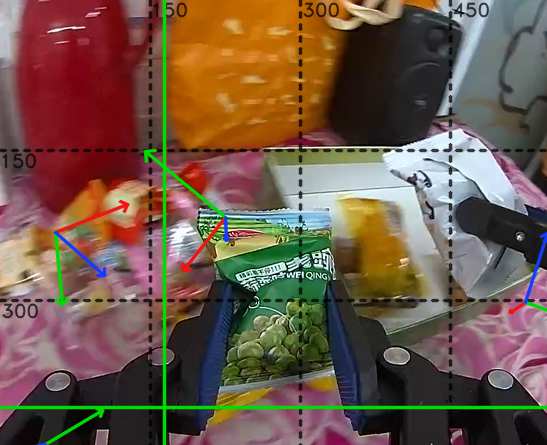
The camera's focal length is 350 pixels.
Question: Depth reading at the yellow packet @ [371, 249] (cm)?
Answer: 28.2 centimetres

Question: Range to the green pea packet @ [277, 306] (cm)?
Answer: 11.4 centimetres

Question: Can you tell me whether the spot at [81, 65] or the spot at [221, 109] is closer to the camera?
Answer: The spot at [81, 65]

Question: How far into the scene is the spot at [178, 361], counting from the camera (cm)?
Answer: 7.6 centimetres

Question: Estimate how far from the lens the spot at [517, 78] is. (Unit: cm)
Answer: 72.3 centimetres

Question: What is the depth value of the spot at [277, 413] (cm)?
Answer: 23.5 centimetres

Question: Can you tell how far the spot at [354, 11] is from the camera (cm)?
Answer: 33.7 centimetres

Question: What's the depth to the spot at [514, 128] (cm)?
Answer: 90.0 centimetres

